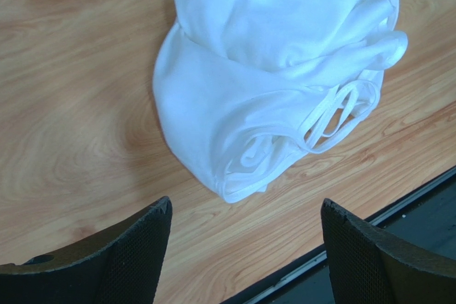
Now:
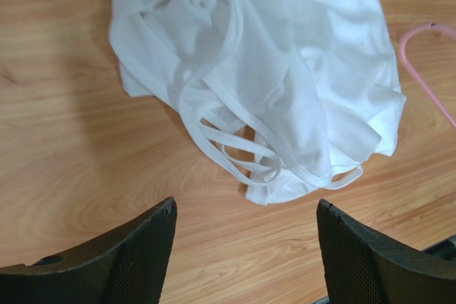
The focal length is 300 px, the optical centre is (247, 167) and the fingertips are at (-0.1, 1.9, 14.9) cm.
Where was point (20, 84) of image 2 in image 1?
out of view
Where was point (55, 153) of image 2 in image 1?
[14, 114]
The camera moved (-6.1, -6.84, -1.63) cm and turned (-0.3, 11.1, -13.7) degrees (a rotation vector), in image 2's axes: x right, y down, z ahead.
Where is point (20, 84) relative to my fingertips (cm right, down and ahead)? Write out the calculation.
Same point in image 1: out of view, so can't triangulate
Estimated depth: about 16.3 cm
Right of the camera: about -12.5 cm
Down from the camera: about -4.6 cm
From the fingertips = (right, down, depth) - fingertips = (-12.5, -4.6, 16.3) - (-0.1, 1.9, 14.9) = (-12.4, -6.5, 1.4) cm
Would closing now pinch that exact spot? no
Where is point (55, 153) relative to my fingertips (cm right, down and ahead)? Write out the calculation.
Same point in image 1: (14, 114)
Lens distortion: small
With the camera's turn undone = (14, 114) rotated by (0.3, -11.1, 13.7) degrees = (-72, 30)
Parallax in x = -72 - 55 = -127 px
Pixels from centre = -72 - 247 = -319 px
Depth = (focal length * move right - pixels from centre * move ahead) / parallax = (300 * (-6.1) - (-319) * (-1.63)) / (-127) = (-1830 - 519.97) / (-127) = -2349.97 / (-127) = 18.5 cm
Right of the camera = (x - centre x) * depth / focal length = (55 - 247) * 18.5 / 300 = -11.8 cm
Down from the camera = (y - centre y) * depth / focal length = (153 - 167) * 18.5 / 300 = -0.9 cm
From the fingertips = (right, down, depth) - fingertips = (-11.8, -0.9, 18.5) - (-0.1, 1.9, 14.9) = (-11.7, -2.8, 3.6) cm
Would closing now pinch that exact spot? no
